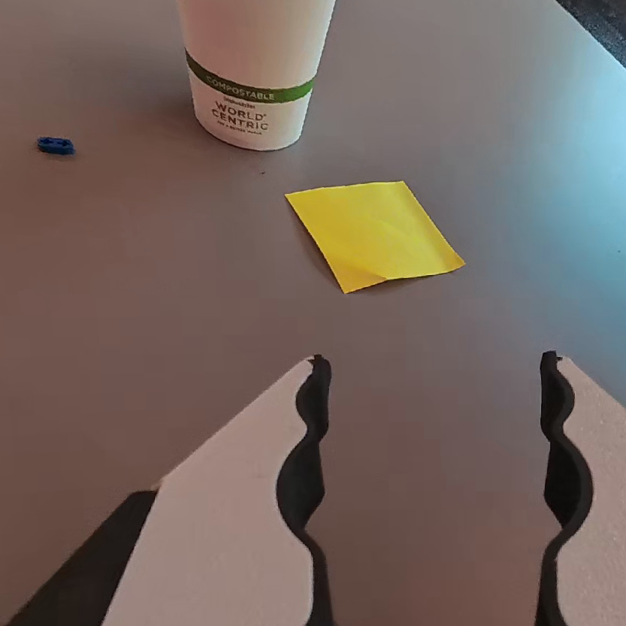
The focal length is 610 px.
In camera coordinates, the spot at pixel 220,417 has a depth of 10.4 in.
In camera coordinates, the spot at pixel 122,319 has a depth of 11.6 in.
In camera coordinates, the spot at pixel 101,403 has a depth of 10.4 in.
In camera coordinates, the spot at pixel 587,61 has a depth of 22.1 in.
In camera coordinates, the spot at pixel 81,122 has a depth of 15.0 in.
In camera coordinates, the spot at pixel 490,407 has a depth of 11.2 in.
